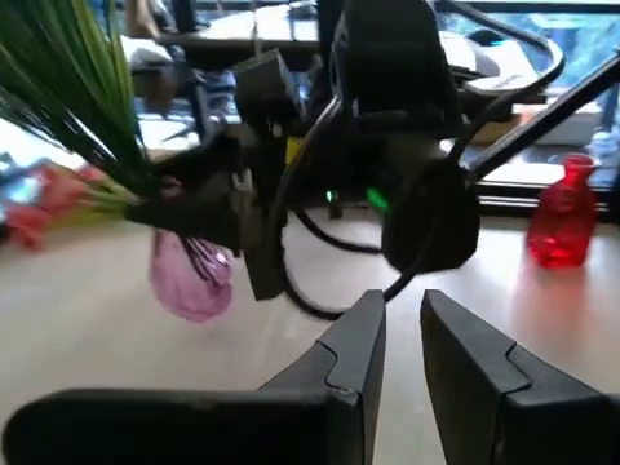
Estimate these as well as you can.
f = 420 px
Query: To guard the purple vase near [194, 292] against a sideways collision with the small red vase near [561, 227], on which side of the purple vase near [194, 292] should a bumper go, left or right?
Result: right
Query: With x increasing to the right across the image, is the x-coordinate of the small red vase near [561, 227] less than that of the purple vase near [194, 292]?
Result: no
